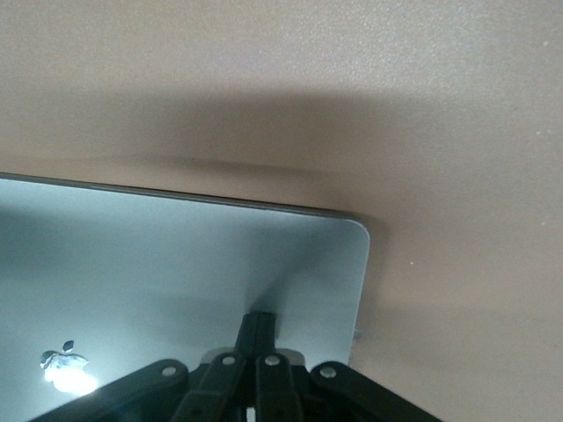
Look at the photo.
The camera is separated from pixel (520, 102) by 0.122 m.
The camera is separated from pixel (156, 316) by 0.164 m.
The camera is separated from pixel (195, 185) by 0.149 m.
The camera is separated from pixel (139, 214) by 0.148 m.
